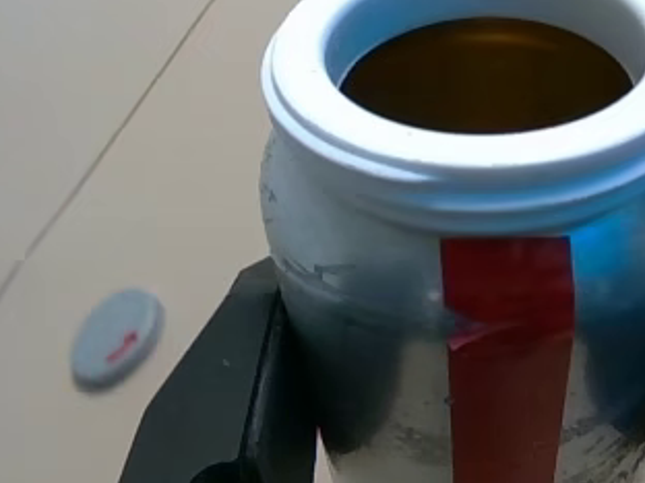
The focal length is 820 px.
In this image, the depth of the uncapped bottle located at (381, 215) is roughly 7.5 cm.
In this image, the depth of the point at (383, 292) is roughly 8.0 cm.
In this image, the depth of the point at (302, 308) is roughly 9.3 cm.
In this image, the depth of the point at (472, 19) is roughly 9.9 cm.
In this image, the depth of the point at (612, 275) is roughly 7.6 cm.
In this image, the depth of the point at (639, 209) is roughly 7.3 cm.
